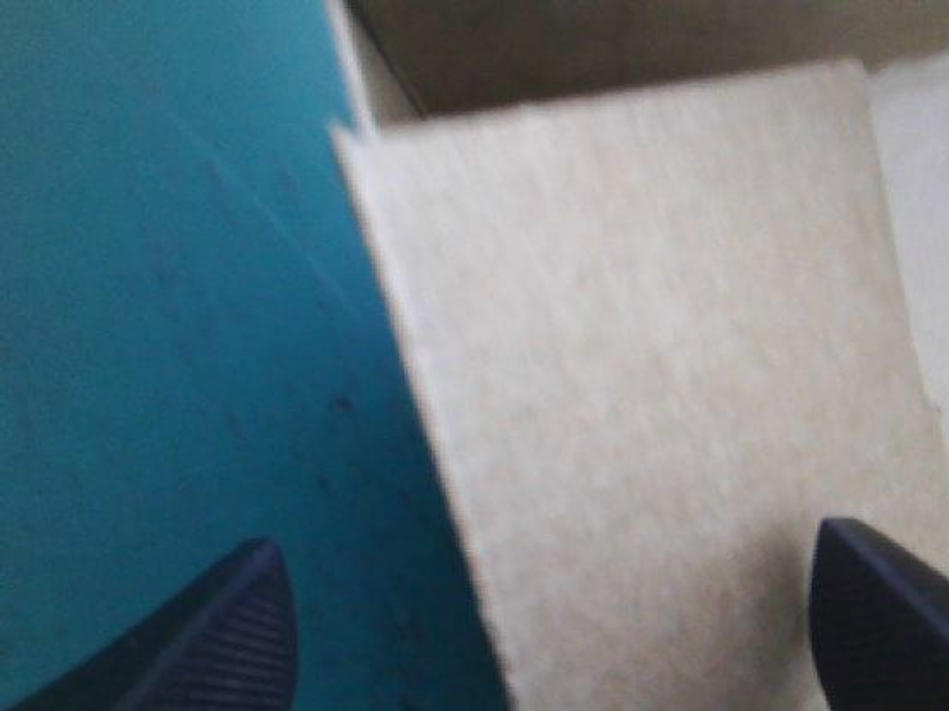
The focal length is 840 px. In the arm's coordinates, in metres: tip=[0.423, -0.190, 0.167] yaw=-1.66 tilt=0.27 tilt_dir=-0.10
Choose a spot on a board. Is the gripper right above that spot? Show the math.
Board: pixel (668, 430)
Spot straight below the gripper: (552, 591)
Gap right in the image ≈ 0.016 m
Gap up in the image ≈ 0.024 m
Image right, in the arm's axes = (cos(yaw), sin(yaw)) = (cos(-1.66), sin(-1.66)) = (-0.089, -0.996)
Image up, in the arm's axes = (-sin(yaw), cos(yaw)) = (0.996, -0.089)
Move = gap right × image right + gap up × image up = 0.016 × (-0.089, -0.996) + 0.024 × (0.996, -0.089) = (0.022, -0.018) m
New position = tip + move = (0.423, -0.190) + (0.022, -0.018) = (0.445, -0.208) m
Length of the move = √(0.022² + (-0.018)²) = 0.028 m
Lined up (within 0.02 m)? 0.028 ≥ 0.02, so no
